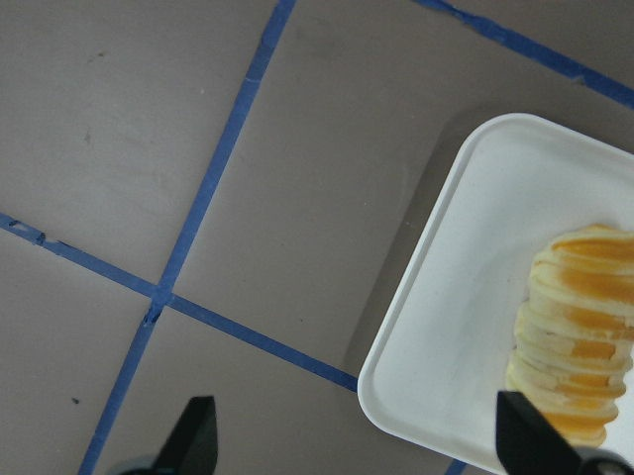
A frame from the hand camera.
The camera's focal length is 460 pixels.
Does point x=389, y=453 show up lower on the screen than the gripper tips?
yes
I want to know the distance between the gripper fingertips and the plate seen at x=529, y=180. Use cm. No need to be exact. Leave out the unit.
19
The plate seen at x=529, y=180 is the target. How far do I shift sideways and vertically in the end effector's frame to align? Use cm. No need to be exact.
right by 12, then up by 8
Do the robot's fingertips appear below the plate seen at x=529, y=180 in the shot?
yes
